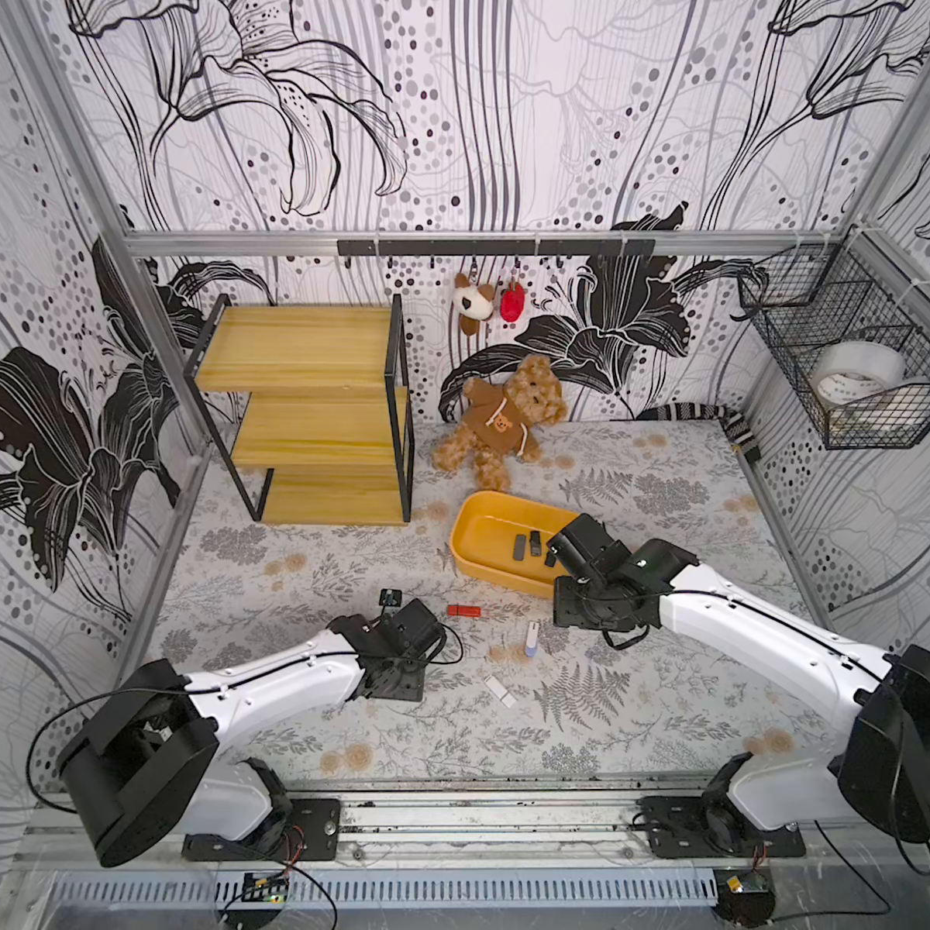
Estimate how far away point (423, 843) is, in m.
0.744
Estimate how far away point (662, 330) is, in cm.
110.1
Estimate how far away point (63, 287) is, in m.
0.816
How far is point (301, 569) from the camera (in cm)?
102.1
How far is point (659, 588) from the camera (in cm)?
55.9
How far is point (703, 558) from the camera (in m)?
1.027
